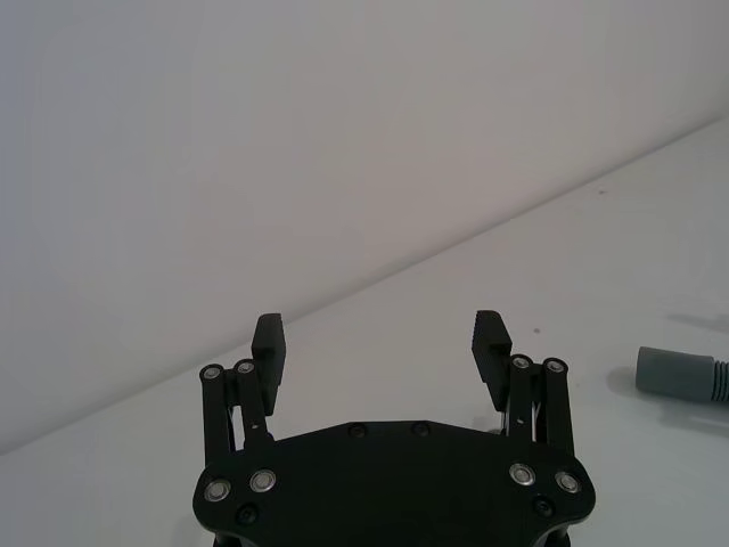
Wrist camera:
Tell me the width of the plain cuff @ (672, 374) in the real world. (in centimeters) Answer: 2.7 centimeters.
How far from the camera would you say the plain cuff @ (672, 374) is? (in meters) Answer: 0.275 meters.
